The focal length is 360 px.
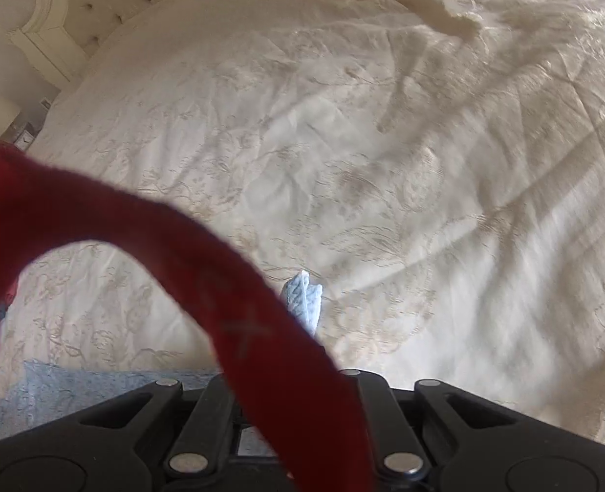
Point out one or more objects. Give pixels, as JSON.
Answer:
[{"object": "red strap", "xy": [197, 270]}]

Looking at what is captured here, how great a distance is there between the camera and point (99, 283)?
0.459 m

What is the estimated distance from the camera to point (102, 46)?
51.50 inches

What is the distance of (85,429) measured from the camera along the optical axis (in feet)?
0.190

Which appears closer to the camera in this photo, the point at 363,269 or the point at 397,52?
the point at 363,269

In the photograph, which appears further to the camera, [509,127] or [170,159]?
[170,159]

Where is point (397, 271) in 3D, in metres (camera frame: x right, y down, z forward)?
(0.073, 0.019, 0.277)

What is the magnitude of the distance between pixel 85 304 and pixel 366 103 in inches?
18.13

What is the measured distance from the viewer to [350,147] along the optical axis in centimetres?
38.0

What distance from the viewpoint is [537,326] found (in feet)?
0.681

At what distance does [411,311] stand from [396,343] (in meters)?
0.026

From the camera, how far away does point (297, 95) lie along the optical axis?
475 mm

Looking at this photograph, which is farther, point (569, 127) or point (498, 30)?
point (498, 30)

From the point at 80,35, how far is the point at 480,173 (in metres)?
1.869

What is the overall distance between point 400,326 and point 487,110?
19.7 centimetres

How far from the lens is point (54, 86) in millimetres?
1489

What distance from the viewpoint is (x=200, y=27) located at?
95.0 cm

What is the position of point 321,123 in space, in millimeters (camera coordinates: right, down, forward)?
(23, -147, 422)
